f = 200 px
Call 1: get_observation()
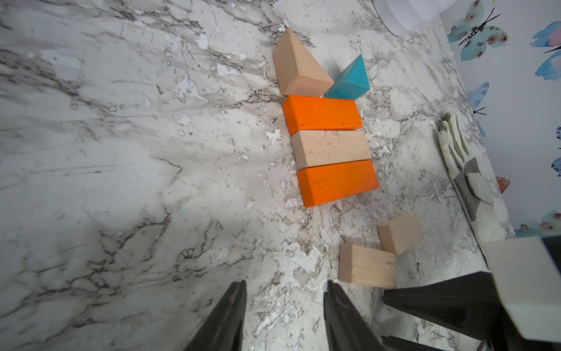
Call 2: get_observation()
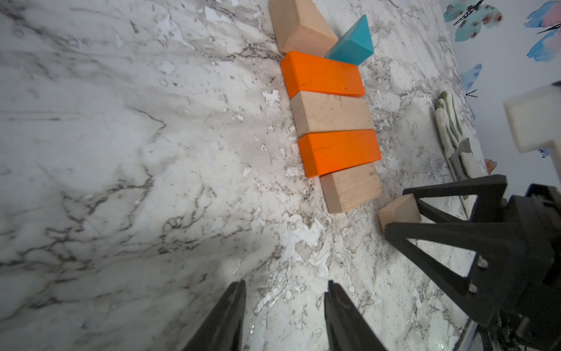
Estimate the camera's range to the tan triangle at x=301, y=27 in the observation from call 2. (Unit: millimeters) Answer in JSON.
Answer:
{"value_mm": 137}
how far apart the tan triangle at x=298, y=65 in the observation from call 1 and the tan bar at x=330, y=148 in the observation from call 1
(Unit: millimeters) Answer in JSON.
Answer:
{"value_mm": 69}
